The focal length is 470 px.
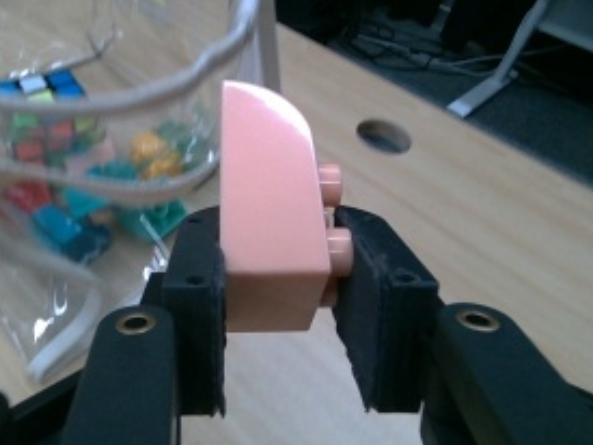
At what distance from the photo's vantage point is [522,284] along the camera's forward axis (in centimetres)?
34.3

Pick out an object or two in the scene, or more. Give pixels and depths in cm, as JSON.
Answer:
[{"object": "pink curved brick", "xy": [270, 212], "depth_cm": 9.0}]

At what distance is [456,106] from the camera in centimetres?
167.9

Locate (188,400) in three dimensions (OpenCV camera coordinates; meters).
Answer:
(-0.017, 0.028, 0.074)

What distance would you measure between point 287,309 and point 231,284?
0.01 meters

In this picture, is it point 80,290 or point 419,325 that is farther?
point 80,290

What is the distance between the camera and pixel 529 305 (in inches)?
13.04

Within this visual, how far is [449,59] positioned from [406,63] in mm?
191

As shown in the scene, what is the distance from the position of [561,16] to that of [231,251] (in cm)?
196.2

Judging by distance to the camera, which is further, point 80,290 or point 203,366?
point 80,290

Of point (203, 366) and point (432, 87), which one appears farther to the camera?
point (432, 87)

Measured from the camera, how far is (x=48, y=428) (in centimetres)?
6.0

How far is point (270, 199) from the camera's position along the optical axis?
3.59 inches

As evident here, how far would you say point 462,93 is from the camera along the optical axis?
1.80 metres

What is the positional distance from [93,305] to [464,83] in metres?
1.88

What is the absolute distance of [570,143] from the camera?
1727mm

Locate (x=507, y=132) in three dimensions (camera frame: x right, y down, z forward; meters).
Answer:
(0.719, -0.310, 1.702)

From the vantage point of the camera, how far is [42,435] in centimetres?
6.0
